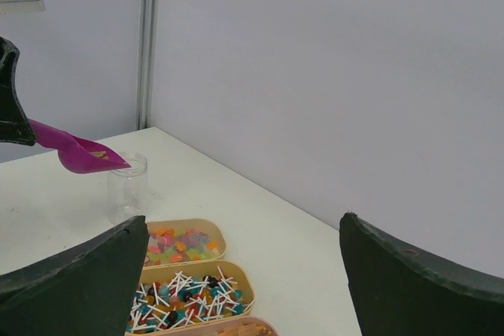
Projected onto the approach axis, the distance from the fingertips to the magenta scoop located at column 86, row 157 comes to 21.6 cm.
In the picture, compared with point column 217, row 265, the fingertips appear higher.
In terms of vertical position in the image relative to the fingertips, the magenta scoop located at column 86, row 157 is further up.
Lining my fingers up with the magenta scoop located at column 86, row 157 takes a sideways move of 20.8 cm to the left.
